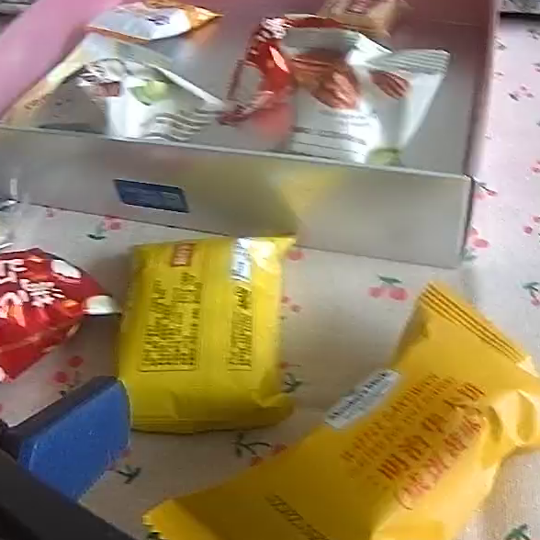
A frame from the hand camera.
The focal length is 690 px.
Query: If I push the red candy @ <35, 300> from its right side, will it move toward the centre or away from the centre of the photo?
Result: away from the centre
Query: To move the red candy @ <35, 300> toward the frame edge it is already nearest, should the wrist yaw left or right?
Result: right
